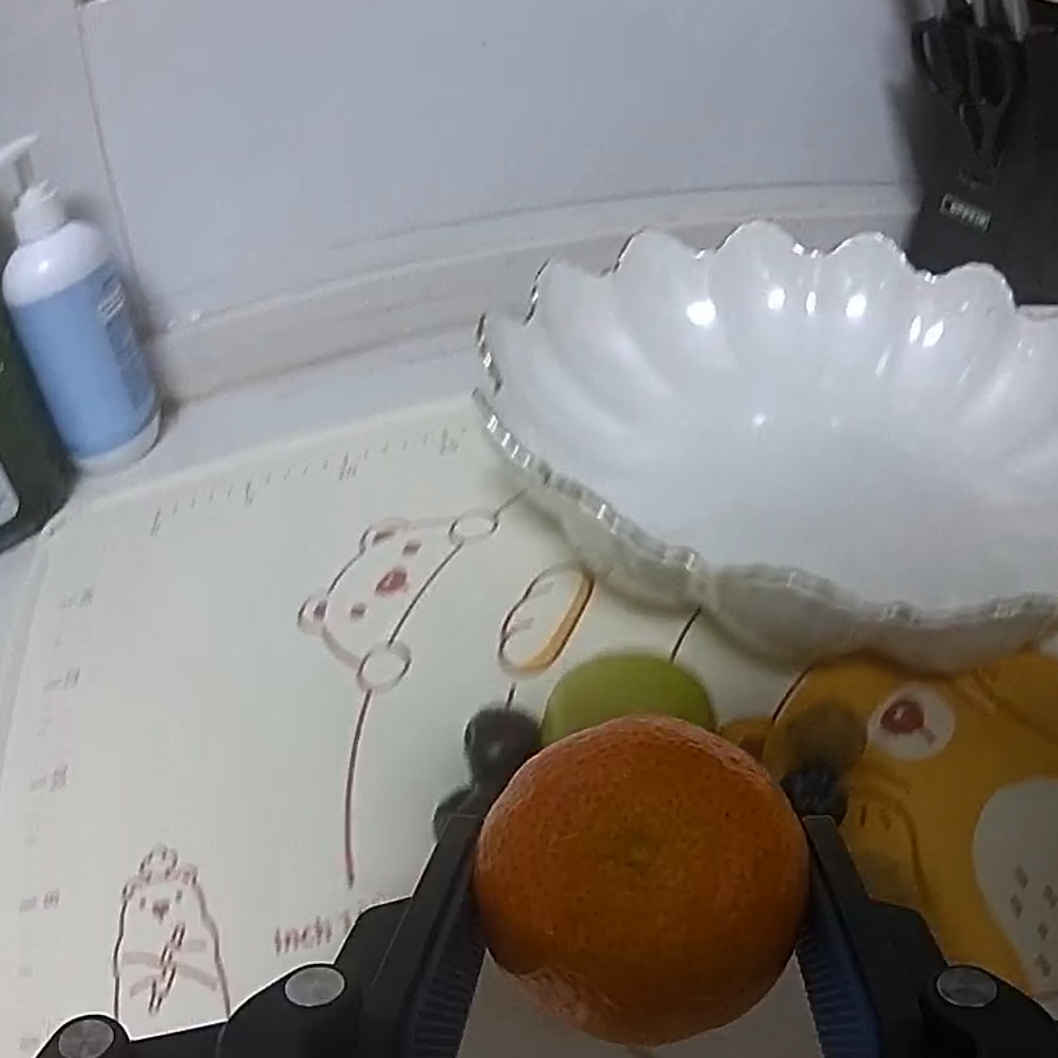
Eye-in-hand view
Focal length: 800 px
1. If this were one lens of a stereo pair, which would show the larger disparity between left and right images: the small orange fruit seen at (644, 861) or the blueberry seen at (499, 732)?
the small orange fruit
2. If you convert top-origin pixel y to y-up coordinates using y' = height - y, which has the larger y', the small orange fruit seen at (644, 861) or the green fruit seen at (622, 683)?
the green fruit
3. If the gripper traveled in a straight line from the camera to each object, which trip would be longer, the blueberry or the small orange fruit seen at (644, 861)?
the blueberry
